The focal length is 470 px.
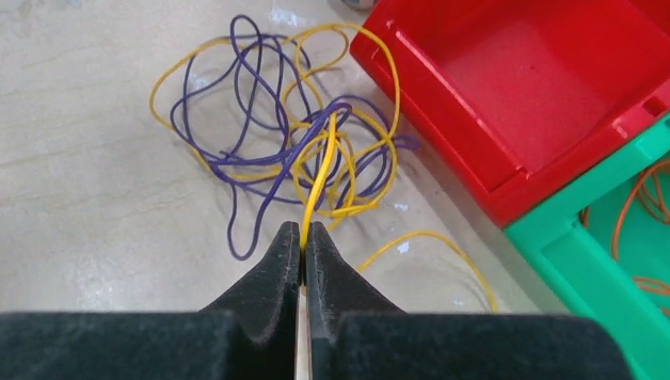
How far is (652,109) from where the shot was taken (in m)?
0.181

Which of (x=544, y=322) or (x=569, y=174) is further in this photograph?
(x=569, y=174)

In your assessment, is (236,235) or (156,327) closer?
(156,327)

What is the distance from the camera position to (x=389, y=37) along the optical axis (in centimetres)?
23.0

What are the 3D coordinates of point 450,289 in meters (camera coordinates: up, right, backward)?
(-0.050, 0.058, -0.238)

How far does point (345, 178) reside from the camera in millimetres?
249

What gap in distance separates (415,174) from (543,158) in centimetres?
7.0

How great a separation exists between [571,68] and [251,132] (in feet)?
0.620

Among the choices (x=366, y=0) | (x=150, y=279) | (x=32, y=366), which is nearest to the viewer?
(x=32, y=366)

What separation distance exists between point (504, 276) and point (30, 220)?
0.832ft

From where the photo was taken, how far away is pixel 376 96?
268mm

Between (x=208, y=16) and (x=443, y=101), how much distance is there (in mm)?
158

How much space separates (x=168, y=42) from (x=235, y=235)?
129 millimetres

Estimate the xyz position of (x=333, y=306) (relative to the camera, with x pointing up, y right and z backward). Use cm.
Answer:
(-2.0, 0.0, -8.1)

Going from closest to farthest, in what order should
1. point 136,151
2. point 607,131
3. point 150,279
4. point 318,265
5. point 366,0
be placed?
point 318,265 → point 607,131 → point 150,279 → point 136,151 → point 366,0

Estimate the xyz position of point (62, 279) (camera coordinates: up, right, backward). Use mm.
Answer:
(-47, -143, -234)

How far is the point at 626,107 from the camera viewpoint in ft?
0.859

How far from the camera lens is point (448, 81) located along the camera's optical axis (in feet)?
0.729

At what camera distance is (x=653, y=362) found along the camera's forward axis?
19.4cm

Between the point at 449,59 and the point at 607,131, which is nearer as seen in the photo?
the point at 607,131

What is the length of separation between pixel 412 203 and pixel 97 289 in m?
0.171

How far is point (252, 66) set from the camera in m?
0.273

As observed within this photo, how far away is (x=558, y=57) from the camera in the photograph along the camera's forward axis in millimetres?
277
